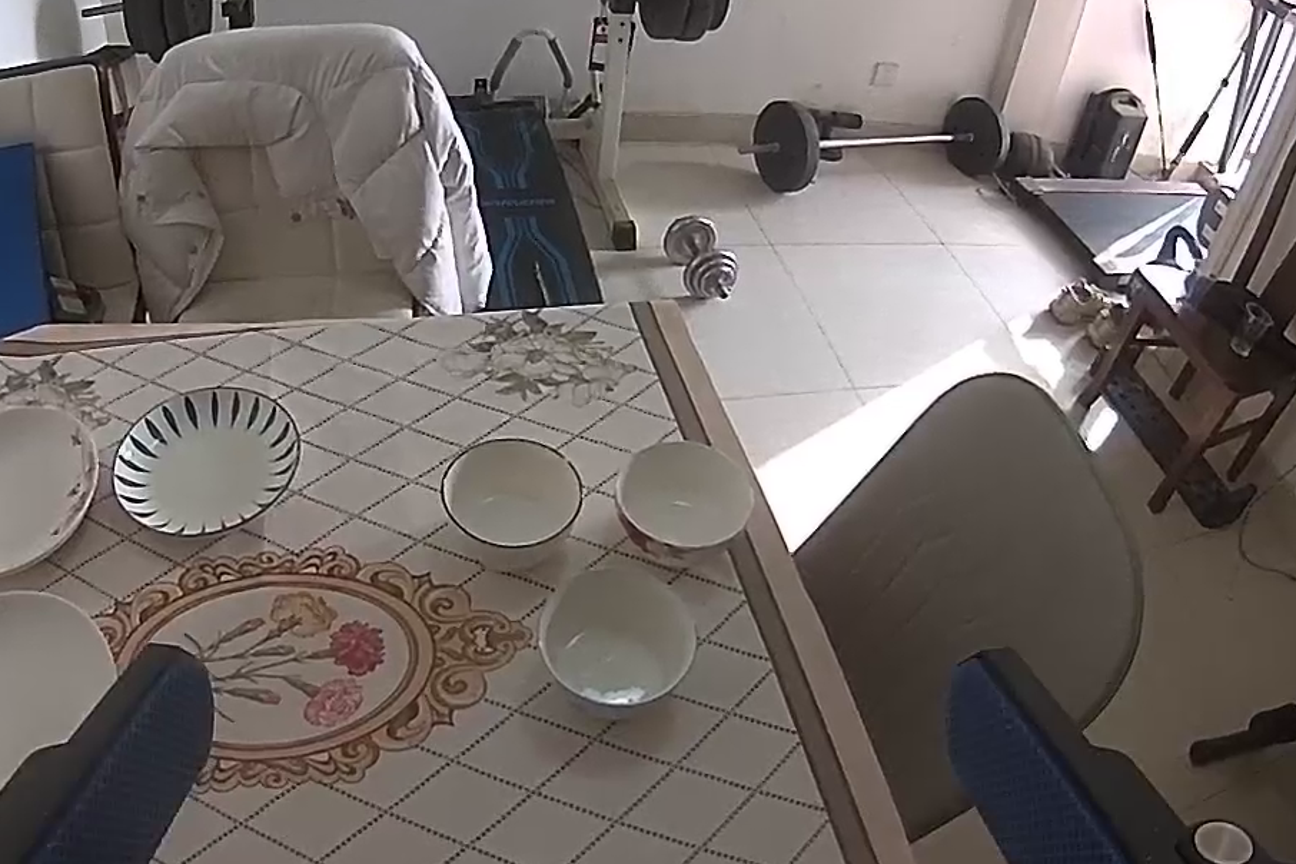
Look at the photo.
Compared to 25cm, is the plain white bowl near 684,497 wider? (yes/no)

no

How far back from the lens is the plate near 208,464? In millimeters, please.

746mm

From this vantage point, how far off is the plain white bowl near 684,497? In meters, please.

0.763m

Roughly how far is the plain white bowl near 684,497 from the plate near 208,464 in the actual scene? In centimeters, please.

42.4cm

